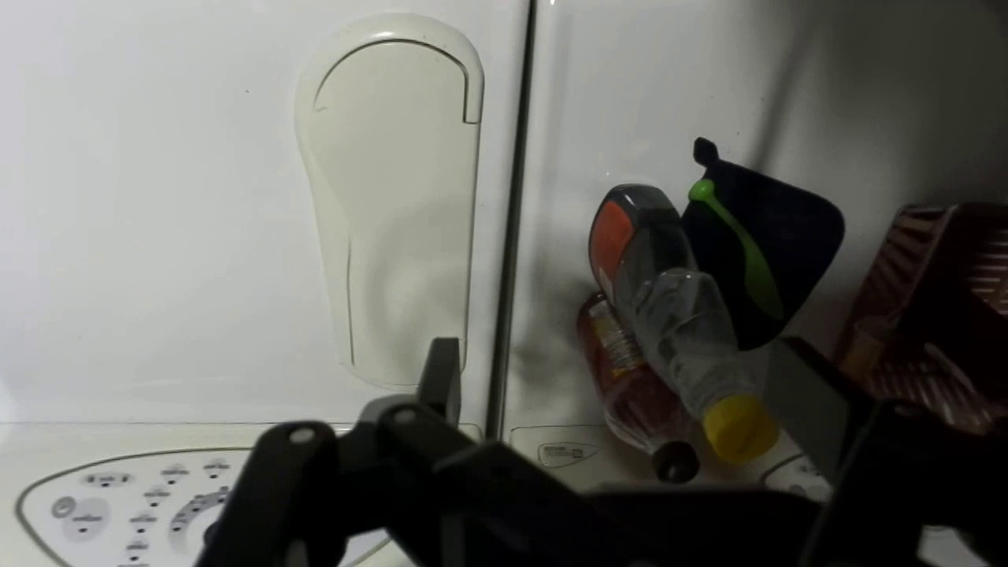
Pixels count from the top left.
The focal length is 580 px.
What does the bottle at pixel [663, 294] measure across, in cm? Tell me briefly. Close to 6.3 cm.
